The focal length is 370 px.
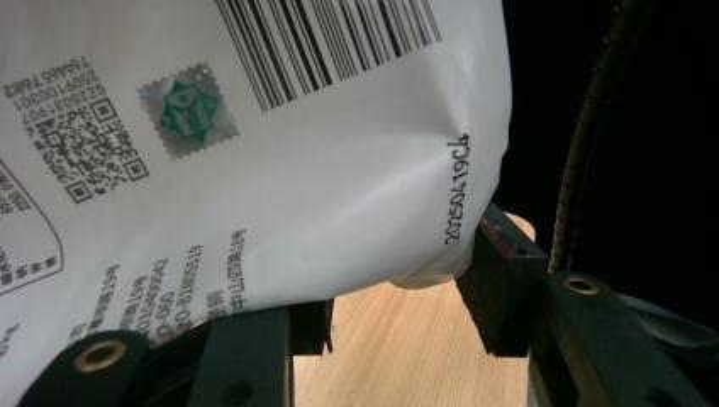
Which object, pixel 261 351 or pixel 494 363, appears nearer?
pixel 261 351

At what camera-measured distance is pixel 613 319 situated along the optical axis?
61 millimetres

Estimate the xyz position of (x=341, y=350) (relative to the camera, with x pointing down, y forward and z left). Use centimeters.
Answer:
(9.3, 23.3, 1.1)

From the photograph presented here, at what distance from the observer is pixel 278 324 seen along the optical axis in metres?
0.061

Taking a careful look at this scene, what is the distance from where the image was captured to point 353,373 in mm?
219

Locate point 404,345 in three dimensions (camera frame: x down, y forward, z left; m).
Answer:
(0.093, 0.241, -0.029)

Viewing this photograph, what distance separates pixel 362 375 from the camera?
219 mm

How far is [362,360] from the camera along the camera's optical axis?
0.748 ft

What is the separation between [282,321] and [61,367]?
0.031 metres

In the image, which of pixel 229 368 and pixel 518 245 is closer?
pixel 229 368

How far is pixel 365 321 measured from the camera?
254 mm

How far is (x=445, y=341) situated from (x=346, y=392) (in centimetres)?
7.6

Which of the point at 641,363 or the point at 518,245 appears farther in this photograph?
the point at 518,245

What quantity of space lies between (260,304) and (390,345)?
7.72 inches

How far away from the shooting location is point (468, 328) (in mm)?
259

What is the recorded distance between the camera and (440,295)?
28.3cm
